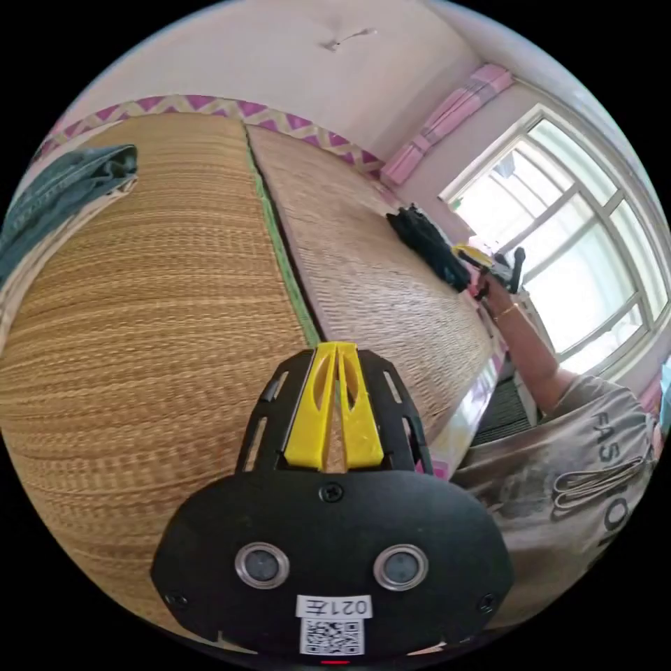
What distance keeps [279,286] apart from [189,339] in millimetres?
191

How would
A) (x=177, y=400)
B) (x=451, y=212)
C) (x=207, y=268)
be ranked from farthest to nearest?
(x=451, y=212)
(x=207, y=268)
(x=177, y=400)

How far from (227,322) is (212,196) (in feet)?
1.263

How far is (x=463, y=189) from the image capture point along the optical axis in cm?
191.8

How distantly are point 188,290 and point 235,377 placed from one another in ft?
0.522

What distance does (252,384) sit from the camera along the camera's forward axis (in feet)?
0.815

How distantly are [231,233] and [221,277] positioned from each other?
132 mm

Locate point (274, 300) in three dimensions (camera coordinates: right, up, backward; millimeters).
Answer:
(-113, 76, -336)

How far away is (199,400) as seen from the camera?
0.199 m

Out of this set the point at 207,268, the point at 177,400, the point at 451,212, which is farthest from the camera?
the point at 451,212

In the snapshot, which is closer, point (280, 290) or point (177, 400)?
point (177, 400)

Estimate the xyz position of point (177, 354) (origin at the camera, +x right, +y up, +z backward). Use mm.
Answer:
(-206, -16, -205)

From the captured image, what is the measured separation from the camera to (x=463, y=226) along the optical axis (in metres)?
2.129

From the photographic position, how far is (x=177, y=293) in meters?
0.236

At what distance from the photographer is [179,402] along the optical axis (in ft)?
0.601

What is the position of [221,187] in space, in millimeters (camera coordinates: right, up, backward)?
(-322, 430, -389)

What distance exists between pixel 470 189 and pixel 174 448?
3.522 metres

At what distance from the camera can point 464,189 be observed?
6.283 ft

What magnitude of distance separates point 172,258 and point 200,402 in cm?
25.0

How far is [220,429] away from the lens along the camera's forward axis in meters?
0.199

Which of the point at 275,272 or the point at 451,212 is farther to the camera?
the point at 451,212

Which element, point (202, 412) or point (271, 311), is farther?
point (271, 311)

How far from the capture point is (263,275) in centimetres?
34.7
